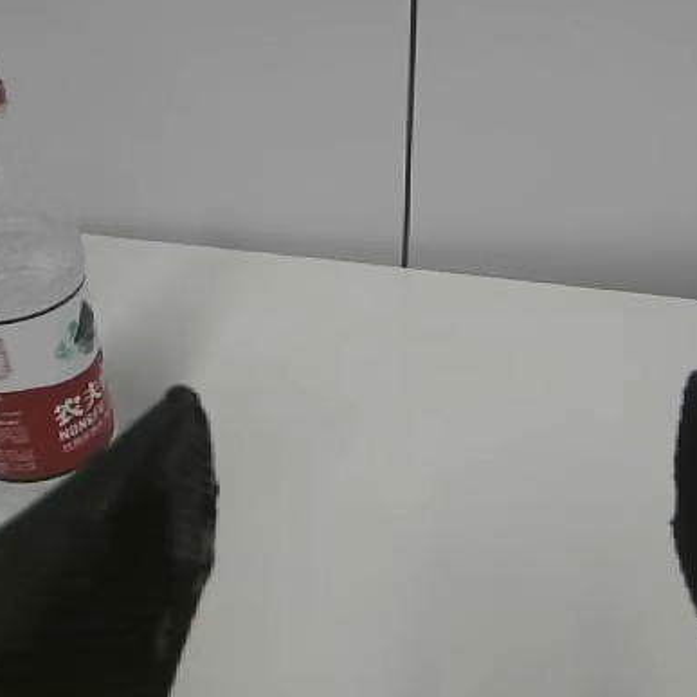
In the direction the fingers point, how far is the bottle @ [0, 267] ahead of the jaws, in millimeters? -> 229 millimeters or so.
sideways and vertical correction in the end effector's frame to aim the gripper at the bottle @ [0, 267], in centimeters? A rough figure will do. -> You'd move 17 centimeters to the left and 8 centimeters down.
